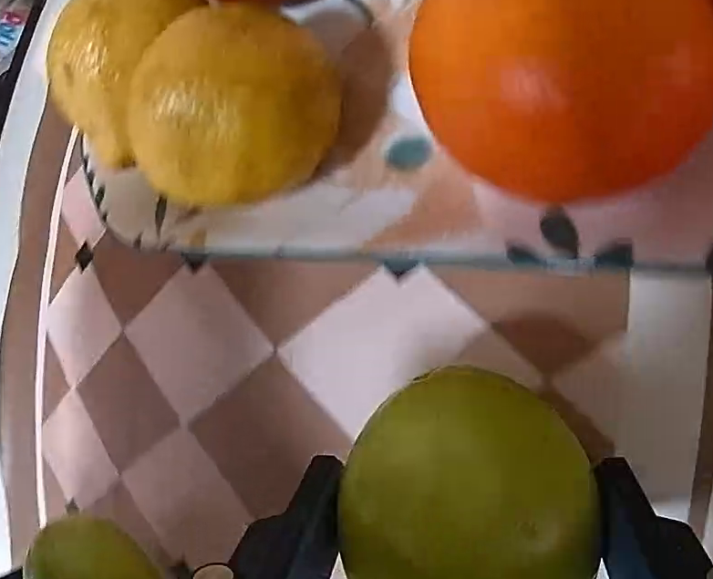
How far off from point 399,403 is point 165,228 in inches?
4.09

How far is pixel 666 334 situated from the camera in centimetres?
11.4

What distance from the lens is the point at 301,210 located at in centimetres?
15.0

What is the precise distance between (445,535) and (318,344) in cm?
8.6

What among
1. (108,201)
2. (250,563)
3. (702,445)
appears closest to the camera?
(250,563)

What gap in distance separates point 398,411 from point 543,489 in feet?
0.102

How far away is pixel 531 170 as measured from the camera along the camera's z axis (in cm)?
9.5

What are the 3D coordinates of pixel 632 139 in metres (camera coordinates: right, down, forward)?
(0.045, -0.026, 0.083)

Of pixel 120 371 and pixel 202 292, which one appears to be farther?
pixel 120 371

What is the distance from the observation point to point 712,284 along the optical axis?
0.110m

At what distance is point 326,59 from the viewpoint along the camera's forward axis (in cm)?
13.7

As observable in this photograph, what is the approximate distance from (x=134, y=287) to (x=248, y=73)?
121 mm

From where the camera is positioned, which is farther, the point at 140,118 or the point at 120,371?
the point at 120,371

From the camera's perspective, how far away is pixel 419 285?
0.148 meters

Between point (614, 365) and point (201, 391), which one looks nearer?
point (614, 365)

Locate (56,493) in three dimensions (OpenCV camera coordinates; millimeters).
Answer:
(-156, 97, 241)

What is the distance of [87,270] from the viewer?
23.7 centimetres

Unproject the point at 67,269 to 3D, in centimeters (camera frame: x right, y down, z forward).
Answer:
(-14.1, -1.1, 24.8)

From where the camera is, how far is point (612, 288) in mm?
122

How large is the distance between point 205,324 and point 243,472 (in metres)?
0.052

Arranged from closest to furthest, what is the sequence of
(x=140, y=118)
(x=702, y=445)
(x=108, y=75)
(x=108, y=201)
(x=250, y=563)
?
1. (x=250, y=563)
2. (x=702, y=445)
3. (x=140, y=118)
4. (x=108, y=75)
5. (x=108, y=201)

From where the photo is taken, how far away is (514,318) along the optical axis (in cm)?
13.4

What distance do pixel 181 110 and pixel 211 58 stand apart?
14 millimetres
